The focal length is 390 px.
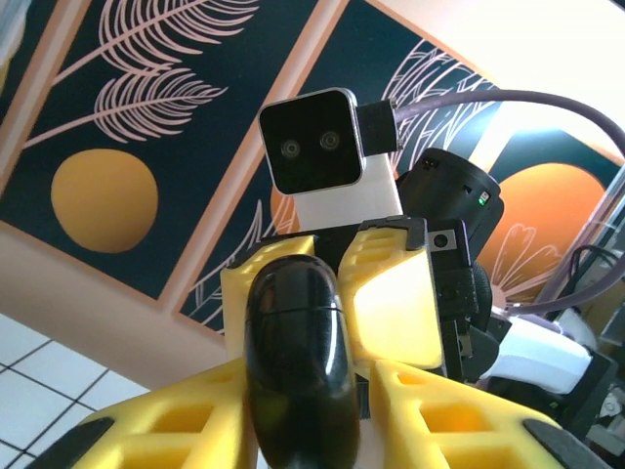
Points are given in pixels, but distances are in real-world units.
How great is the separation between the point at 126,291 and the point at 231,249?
0.199m

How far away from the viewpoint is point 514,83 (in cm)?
66.1

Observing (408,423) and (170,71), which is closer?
(408,423)

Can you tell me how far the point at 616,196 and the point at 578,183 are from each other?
0.080 metres

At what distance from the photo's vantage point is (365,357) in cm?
9.4

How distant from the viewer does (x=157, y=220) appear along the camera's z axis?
0.660 meters

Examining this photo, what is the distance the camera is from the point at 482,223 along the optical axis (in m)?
0.246

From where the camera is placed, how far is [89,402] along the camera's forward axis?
21.21 inches

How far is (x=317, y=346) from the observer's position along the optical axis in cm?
7.2

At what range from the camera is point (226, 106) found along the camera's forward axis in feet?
2.092

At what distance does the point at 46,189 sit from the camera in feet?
2.107

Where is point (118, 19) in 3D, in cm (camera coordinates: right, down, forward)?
(-30.5, -34.6, 60.8)

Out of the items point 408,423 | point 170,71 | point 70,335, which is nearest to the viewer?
point 408,423

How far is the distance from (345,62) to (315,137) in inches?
20.86

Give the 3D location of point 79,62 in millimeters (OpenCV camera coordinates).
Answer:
(-372, -281, 615)

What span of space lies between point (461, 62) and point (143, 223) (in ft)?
1.986

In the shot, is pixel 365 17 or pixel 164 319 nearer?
pixel 365 17

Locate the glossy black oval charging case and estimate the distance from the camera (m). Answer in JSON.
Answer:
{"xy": [294, 333], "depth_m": 0.073}
